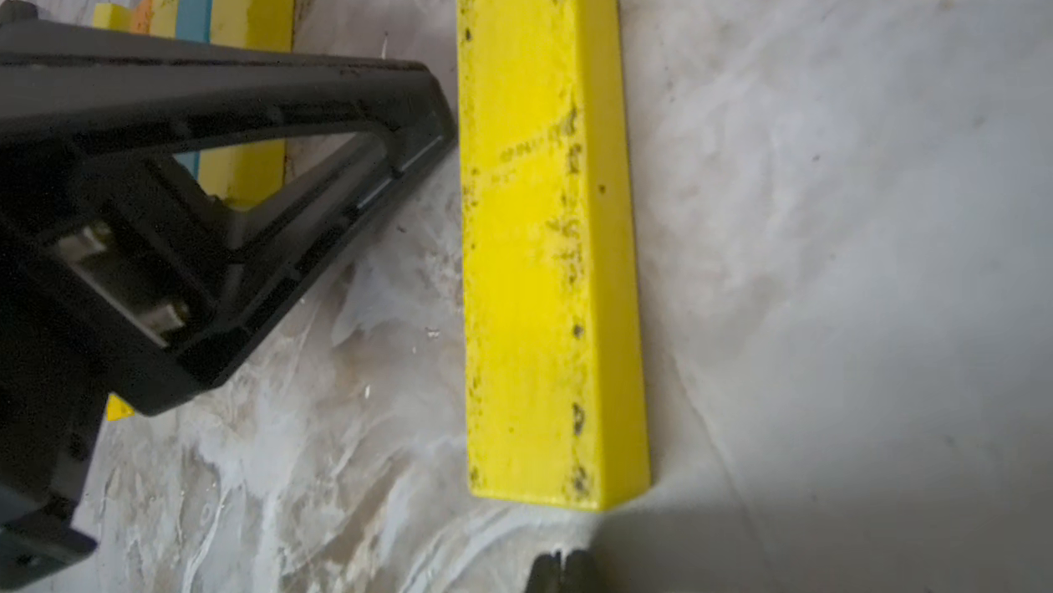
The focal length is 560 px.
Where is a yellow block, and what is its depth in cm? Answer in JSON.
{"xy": [556, 418], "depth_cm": 8.6}
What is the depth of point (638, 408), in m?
0.089
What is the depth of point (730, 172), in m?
0.088
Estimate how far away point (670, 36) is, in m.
0.097
